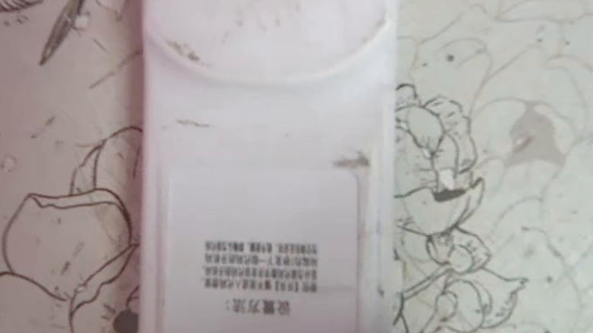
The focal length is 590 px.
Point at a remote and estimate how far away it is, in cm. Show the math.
Pixel: (265, 137)
Endpoints: (142, 144), (391, 147)
Apparent span = √((391 − 142)² + (147 − 144)²) = 249 px
Real span ≈ 5.4 cm
Depth = focal length × real span / apparent span = 590 × 5.4 / 249 = 12.8 cm
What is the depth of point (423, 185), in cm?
13.6
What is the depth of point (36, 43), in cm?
15.1
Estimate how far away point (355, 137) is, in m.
0.123
